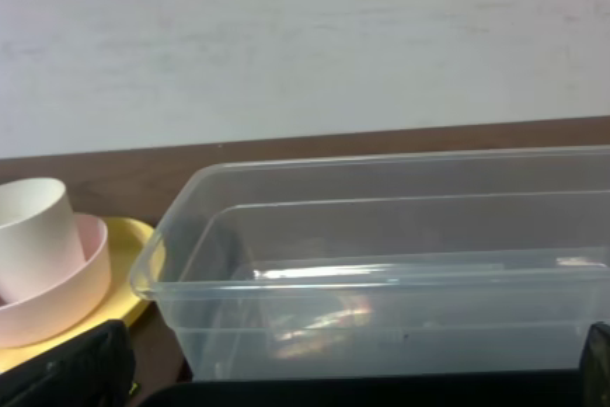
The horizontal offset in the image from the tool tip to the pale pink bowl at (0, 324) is 22.8 cm to the left.
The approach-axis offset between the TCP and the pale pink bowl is 15.8 cm.
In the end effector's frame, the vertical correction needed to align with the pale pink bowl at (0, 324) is 12.7 cm down.
